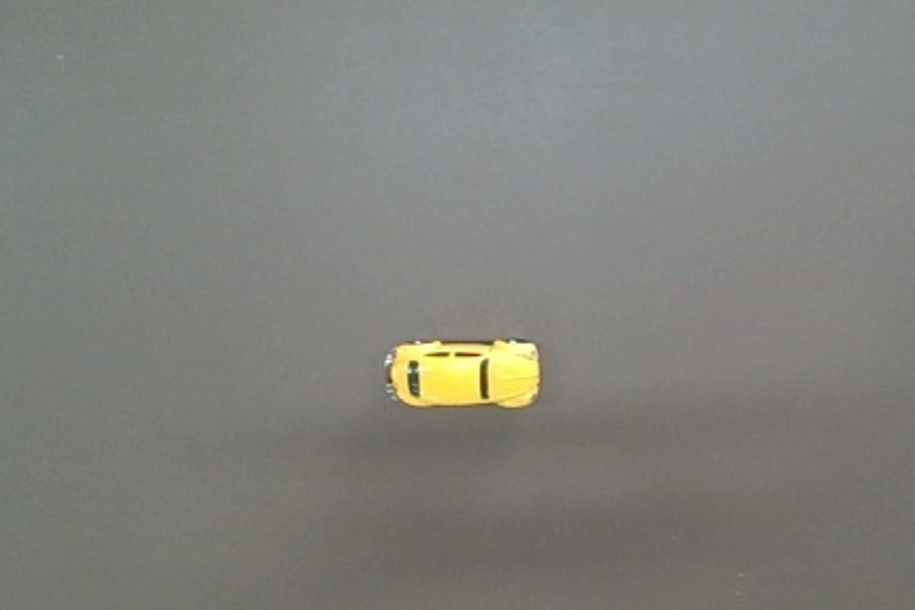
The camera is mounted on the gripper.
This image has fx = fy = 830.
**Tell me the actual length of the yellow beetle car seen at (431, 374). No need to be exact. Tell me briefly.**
Roughly 11 cm at its longest.

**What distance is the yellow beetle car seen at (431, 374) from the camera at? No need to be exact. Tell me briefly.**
The camera is 58 cm from the yellow beetle car seen at (431, 374).

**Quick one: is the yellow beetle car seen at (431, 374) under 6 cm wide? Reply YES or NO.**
YES

